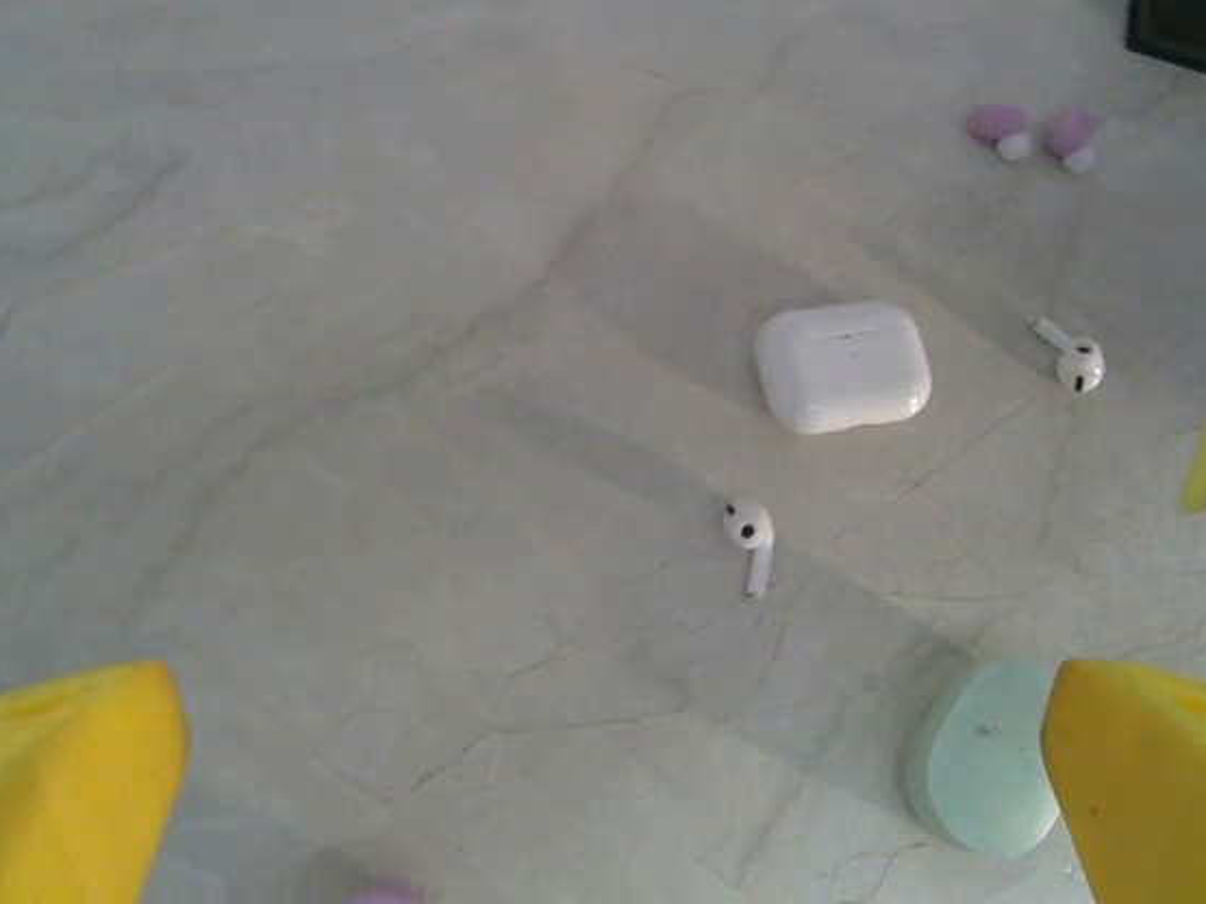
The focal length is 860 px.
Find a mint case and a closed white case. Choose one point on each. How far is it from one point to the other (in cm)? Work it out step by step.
Mint case: at (987, 752), depth ≈ 25.2 cm
Closed white case: at (844, 366), depth ≈ 29.2 cm
Offset in the image plane ≈ 12.1 cm
Depth offset = 29.2 - 25.2 = 4.0 cm
Distance = sqrt(offset in the image plane^2 + depth offset^2) = sqrt(12.1^2 + 4.0^2) = 12.7 cm
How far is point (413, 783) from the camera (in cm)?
25.2
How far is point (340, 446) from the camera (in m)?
0.29
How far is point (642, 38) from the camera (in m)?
0.36
